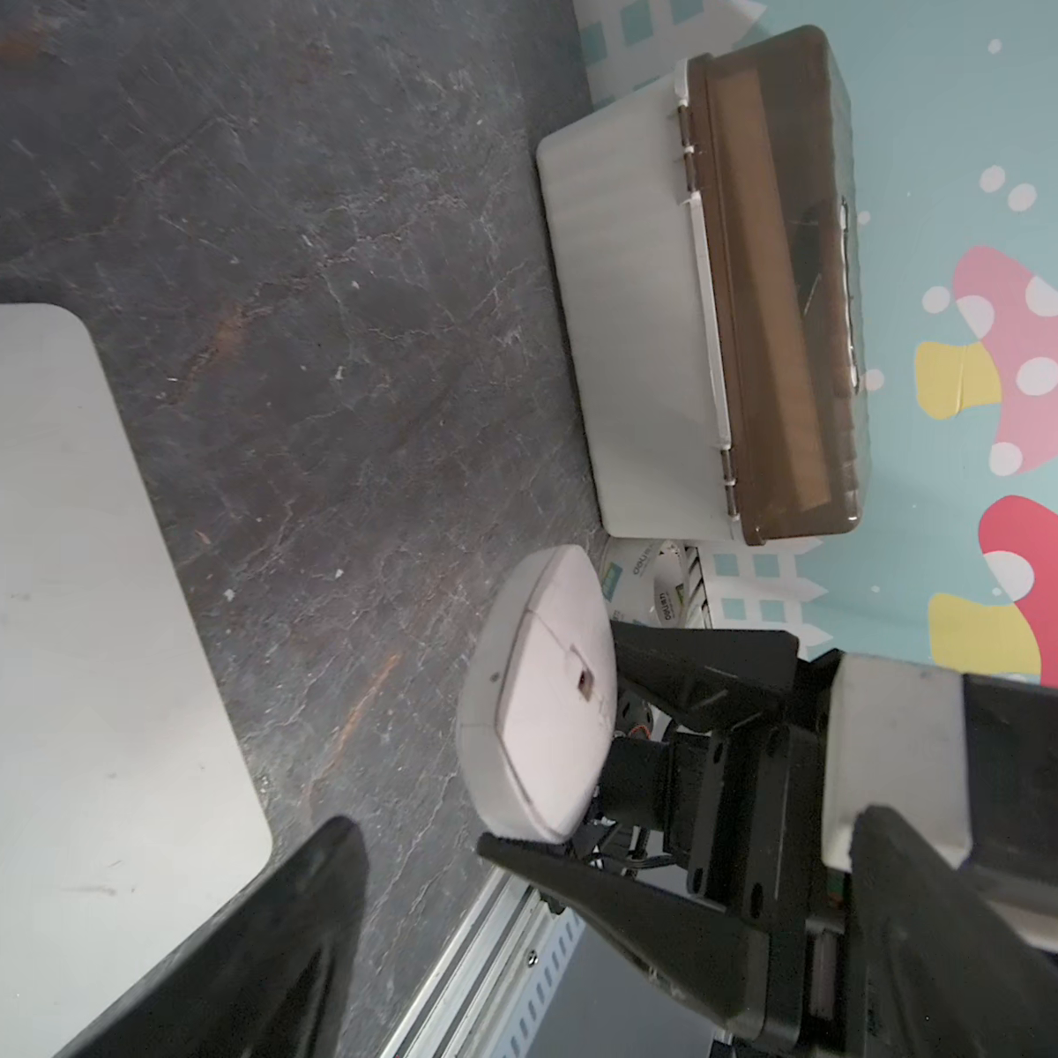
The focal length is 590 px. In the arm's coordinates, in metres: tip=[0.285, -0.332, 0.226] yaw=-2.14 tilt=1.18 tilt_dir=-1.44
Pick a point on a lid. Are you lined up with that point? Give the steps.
Lid: pixel (770, 104)
Spot straight below the gripper: (41, 734)
Offset right in the image ≈ 0.258 m
Offset up in the image ≈ 0.346 m
Image right, in the arm's axes = (cos(yaw), sin(yaw)) = (cos(-2.14), sin(-2.14)) = (-0.539, -0.842)
Image up, in the arm's axes = (-sin(yaw), cos(yaw)) = (0.842, -0.539)
Move = offset right · image right + offset up · image up = 0.258 · (-0.539, -0.842) + 0.346 · (0.842, -0.539) = (0.152, -0.404) m
New position = tip + move = (0.285, -0.332) + (0.152, -0.404) = (0.437, -0.736) m
Length of the move = √(0.152² + (-0.404)²) = 0.432 m
Lined up (within 0.02 m)? 0.432 ≥ 0.02, so no
